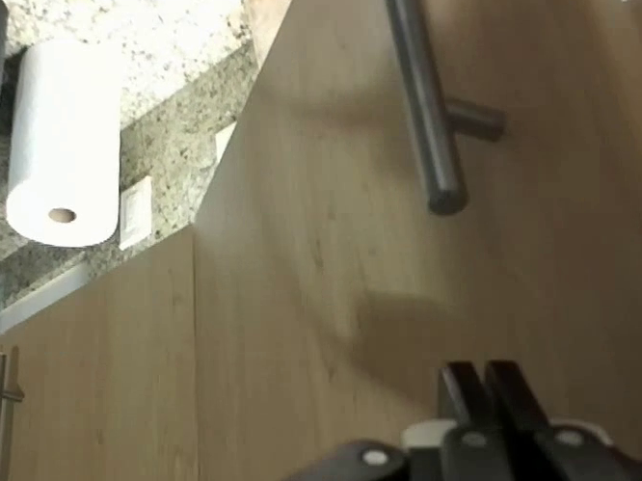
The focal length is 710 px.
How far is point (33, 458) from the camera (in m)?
0.62
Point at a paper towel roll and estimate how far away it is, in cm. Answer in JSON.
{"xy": [64, 200], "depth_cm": 99.5}
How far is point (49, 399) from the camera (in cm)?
63.5
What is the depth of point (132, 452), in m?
0.55
